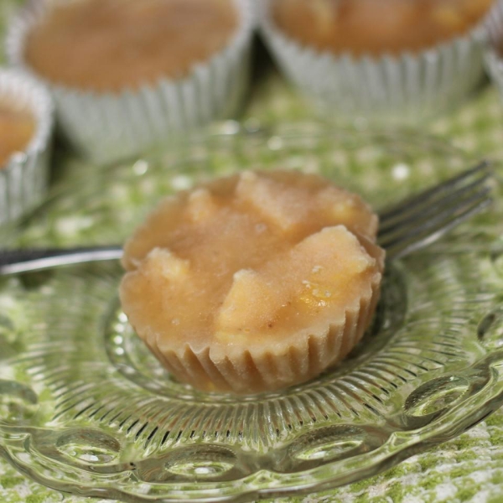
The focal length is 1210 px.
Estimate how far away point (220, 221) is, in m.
0.311
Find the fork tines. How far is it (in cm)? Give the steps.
Pixel: (434, 211)
Edge pixels: (380, 245), (490, 176)
Apparent size = sqrt((490 - 380)^2 + (245 - 176)^2) = 130 px
True size: about 3.5 cm
Depth = focal length * true size / apparent size = 1210 * 3.5 / 130 = 32.6 cm
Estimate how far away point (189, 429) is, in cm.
28.5
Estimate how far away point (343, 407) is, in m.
0.283
